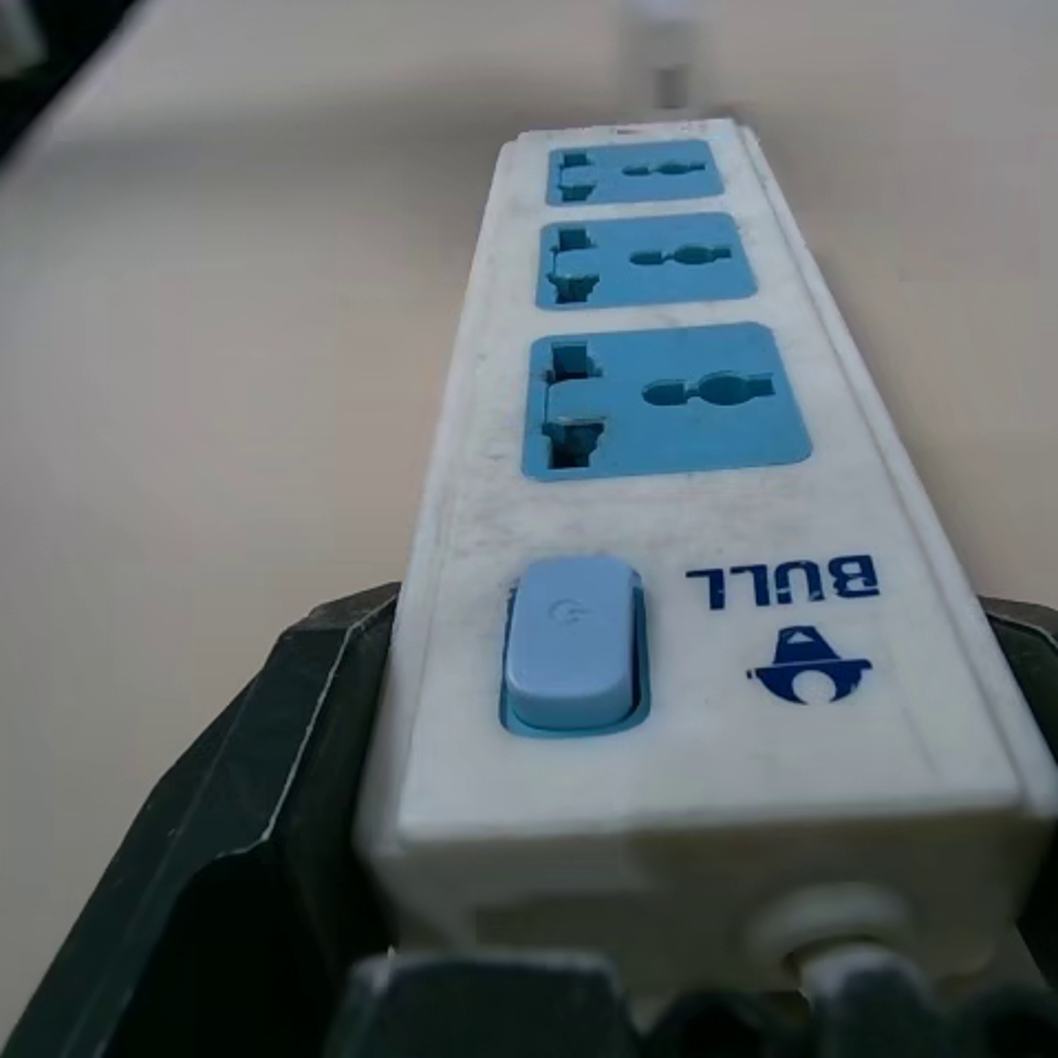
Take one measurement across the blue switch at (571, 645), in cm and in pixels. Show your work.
True span ≈ 1.1 cm
Endpoints: (508, 645), (642, 645)
Span in the image = 642 - 508 = 134 px
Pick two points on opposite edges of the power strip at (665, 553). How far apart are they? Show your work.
True span ≈ 5.7 cm
Endpoints: (423, 503), (984, 619)
Span in the image = sqrt((984 - 423)^2 + (619 - 503)^2) = 573 px
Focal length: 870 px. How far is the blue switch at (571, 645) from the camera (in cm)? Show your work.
Depth = focal length * true span / span in the image = 870 * 1.1 / 134 = 7.1 cm
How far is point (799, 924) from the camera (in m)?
0.067
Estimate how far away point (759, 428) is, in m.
0.100
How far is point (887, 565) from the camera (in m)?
0.081
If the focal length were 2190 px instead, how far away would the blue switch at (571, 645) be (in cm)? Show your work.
Depth = focal length * true span / span in the image = 2190 * 1.1 / 134 = 18.0 cm
